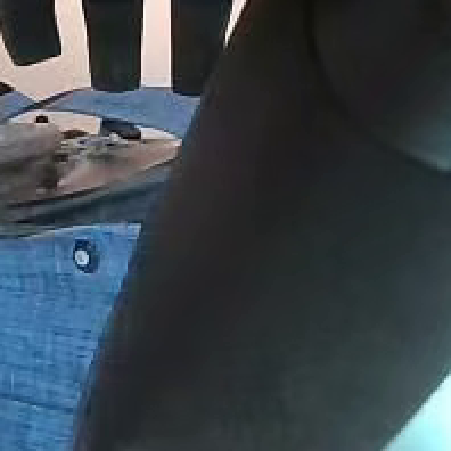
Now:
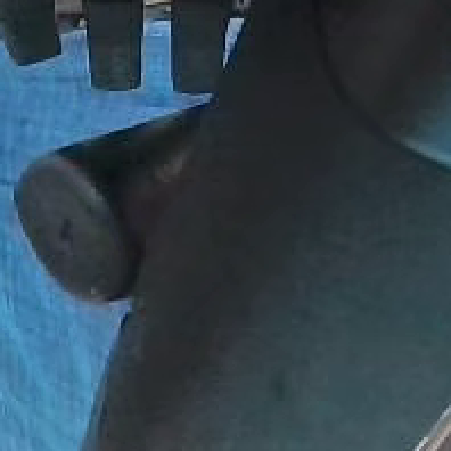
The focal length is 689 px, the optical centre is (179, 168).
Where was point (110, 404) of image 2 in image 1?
on the gripper
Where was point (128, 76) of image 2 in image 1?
on the gripper
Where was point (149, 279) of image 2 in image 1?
on the gripper
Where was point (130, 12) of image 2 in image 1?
on the gripper
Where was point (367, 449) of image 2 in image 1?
on the gripper
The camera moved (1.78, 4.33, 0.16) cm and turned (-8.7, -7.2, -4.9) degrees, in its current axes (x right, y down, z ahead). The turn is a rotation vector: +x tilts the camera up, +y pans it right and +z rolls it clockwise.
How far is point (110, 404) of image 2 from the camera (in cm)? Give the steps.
Same point in image 1: it moves with the camera, so can't triangulate
Estimated depth ≈ 7.6 cm
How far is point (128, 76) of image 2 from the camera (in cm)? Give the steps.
Same point in image 1: it moves with the camera, so can't triangulate
Estimated depth ≈ 17.9 cm
